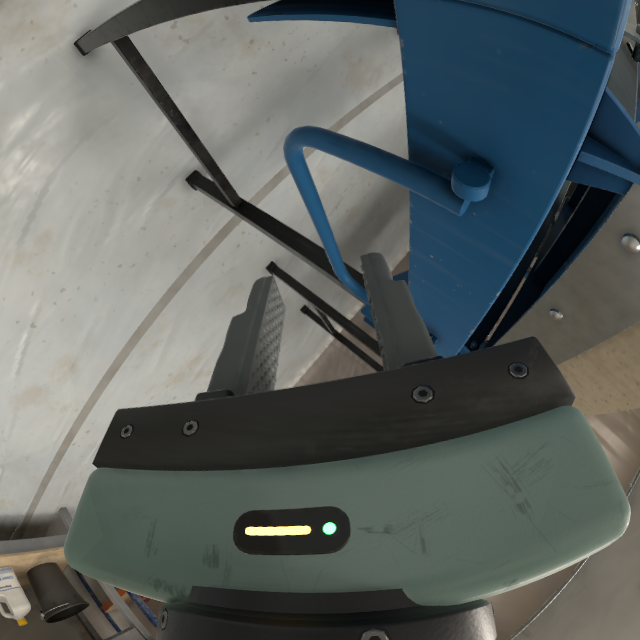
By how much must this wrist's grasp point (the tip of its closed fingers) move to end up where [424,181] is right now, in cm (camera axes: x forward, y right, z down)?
(-1.7, 4.8, -4.7)

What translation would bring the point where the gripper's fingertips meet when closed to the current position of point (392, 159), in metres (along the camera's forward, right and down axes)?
(-0.010, 0.035, -0.061)

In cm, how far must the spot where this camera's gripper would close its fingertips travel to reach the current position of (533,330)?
22.6

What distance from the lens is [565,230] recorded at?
1.079 feet

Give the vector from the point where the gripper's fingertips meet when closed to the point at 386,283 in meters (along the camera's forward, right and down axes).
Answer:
(-0.035, 0.024, 0.004)

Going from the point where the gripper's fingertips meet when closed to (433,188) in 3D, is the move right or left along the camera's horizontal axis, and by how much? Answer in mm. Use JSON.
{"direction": "right", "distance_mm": 52}

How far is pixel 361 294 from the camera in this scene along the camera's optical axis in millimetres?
383

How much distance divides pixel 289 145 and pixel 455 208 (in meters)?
0.12

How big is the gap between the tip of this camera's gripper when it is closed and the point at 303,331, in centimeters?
196.8

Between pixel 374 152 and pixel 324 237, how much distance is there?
154mm

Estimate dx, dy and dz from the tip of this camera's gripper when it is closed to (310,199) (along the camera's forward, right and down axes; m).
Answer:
(0.094, -0.008, -0.079)

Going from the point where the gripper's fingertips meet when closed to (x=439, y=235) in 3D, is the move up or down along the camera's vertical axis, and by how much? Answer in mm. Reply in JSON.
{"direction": "up", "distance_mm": 37}

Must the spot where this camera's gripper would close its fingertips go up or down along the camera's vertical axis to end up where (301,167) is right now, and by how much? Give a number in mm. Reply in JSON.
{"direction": "up", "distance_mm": 92}

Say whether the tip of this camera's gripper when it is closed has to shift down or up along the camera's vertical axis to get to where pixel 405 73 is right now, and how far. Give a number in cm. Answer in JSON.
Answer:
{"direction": "up", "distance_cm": 8.5}

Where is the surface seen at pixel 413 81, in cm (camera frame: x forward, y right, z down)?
(10.5, 3.9, -10.0)

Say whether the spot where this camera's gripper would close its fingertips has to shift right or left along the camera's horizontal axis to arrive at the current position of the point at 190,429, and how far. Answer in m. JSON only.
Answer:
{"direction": "left", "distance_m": 0.029}

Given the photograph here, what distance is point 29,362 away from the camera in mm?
708

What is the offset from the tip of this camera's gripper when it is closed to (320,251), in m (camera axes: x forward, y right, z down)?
(0.484, 0.000, -0.120)

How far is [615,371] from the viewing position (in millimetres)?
202
